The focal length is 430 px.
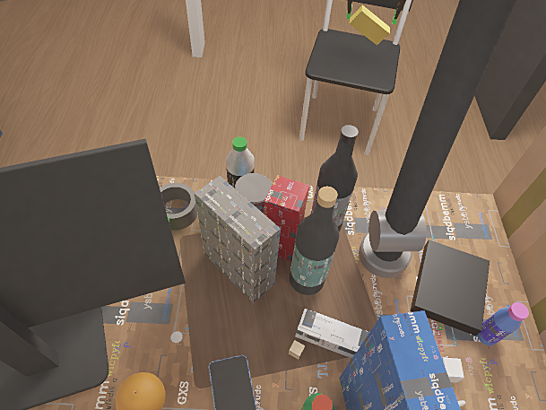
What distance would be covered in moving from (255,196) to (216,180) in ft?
0.351

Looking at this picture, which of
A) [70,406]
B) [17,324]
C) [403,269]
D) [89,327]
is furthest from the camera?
[403,269]

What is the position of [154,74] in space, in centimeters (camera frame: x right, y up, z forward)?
(-75.4, 83.4, 274.2)

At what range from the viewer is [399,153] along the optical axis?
7.986ft

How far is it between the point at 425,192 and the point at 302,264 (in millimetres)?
255

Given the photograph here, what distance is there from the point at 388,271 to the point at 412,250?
0.240ft

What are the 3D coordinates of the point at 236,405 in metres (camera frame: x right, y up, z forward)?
(-0.065, -0.356, 0.760)

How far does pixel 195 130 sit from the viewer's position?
2467mm

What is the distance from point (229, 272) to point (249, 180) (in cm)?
19.3

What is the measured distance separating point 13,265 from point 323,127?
214.0 cm

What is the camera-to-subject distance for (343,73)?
2101mm

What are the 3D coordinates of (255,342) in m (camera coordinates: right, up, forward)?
(-0.035, -0.267, 0.835)

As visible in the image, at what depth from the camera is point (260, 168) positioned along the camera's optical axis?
2.324 m

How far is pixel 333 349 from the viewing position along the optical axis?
82.2 centimetres

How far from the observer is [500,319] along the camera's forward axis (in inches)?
30.88

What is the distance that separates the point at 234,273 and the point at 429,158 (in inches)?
16.81

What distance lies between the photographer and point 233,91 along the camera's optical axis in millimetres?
2681

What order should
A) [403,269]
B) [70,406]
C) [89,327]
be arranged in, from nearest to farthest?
[70,406] < [89,327] < [403,269]

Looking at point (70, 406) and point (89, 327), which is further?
point (89, 327)

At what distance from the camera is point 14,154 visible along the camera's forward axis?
2.300m

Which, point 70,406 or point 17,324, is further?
point 70,406

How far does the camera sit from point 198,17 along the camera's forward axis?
2.656m
